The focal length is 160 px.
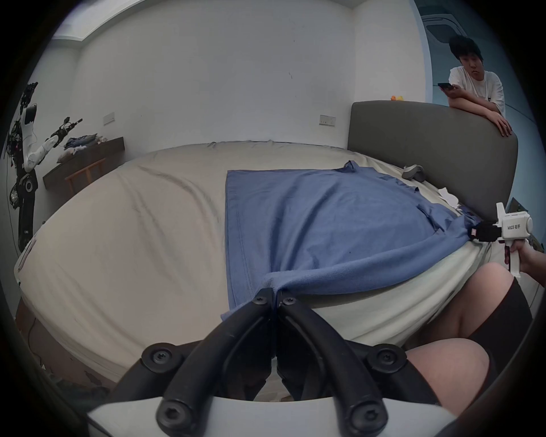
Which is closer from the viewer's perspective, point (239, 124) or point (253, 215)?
point (253, 215)

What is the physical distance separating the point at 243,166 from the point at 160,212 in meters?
0.371

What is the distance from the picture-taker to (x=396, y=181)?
0.456 meters

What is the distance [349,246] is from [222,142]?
52.53 inches

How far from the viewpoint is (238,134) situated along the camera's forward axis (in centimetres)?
126.7

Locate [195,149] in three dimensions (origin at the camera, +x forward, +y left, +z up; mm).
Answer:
(980, 540, 488)

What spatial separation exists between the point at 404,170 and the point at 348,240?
2.547ft

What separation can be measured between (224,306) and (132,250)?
0.184 m

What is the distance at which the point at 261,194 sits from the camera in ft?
1.145

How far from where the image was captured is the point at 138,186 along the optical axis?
42.3 cm

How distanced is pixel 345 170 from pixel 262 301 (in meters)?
0.591

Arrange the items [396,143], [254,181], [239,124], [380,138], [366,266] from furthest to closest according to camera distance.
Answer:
[239,124], [380,138], [396,143], [254,181], [366,266]

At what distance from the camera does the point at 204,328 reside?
123mm

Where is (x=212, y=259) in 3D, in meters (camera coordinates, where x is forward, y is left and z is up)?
(0.199, 0.080, -0.052)

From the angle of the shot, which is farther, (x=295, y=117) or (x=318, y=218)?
(x=295, y=117)

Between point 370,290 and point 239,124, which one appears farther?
point 239,124

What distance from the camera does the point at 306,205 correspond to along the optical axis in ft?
1.000

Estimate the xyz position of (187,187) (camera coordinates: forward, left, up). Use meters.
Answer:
(0.399, 0.236, 0.088)

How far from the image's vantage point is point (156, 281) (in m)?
0.157

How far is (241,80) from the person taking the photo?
1007 mm

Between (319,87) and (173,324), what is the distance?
67.62 inches

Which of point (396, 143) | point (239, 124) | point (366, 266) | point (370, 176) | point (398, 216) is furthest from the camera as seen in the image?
point (239, 124)

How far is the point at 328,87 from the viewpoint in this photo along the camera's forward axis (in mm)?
1118
